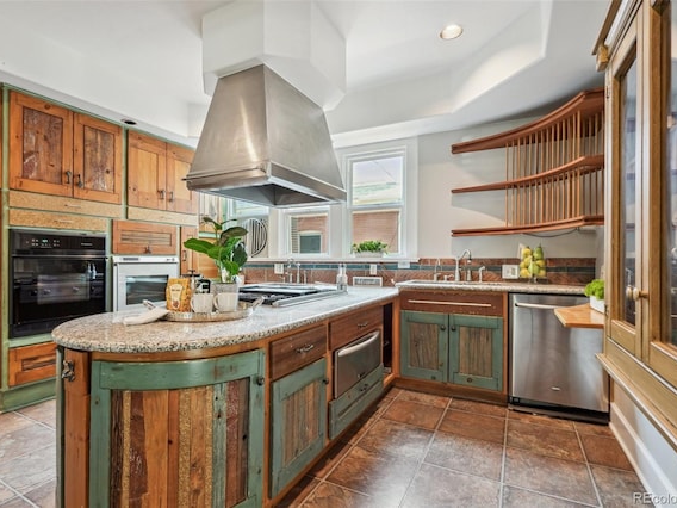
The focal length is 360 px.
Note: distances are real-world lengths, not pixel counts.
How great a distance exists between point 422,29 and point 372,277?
7.12ft

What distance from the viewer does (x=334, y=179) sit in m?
2.62

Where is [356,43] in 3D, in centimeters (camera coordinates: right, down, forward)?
(14, -158, 272)

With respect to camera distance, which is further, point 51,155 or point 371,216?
point 371,216

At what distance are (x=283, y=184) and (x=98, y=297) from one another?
2260 mm

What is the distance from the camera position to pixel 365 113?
11.7 feet

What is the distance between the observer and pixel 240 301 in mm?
2048

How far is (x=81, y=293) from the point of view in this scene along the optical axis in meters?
3.06

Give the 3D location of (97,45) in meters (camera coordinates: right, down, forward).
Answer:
(-1.85, -1.60, 2.72)

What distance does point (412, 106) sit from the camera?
3316 mm

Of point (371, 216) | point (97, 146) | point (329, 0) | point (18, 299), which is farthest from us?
point (371, 216)

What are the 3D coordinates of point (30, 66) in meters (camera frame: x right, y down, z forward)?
(-2.20, -1.34, 2.52)

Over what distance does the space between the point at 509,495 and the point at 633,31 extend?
195 centimetres

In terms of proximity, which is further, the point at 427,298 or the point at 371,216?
the point at 371,216

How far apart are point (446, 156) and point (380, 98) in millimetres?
860

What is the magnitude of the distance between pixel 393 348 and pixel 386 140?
7.06ft

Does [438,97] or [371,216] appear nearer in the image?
[438,97]

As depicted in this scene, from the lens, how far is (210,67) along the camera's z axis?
2.26m

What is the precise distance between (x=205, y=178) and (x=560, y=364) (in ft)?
8.77

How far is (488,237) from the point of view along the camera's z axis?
3442 millimetres

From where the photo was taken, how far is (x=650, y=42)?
3.39ft

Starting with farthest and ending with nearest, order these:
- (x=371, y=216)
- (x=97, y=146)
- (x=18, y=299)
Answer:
1. (x=371, y=216)
2. (x=97, y=146)
3. (x=18, y=299)

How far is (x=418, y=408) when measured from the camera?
2744mm
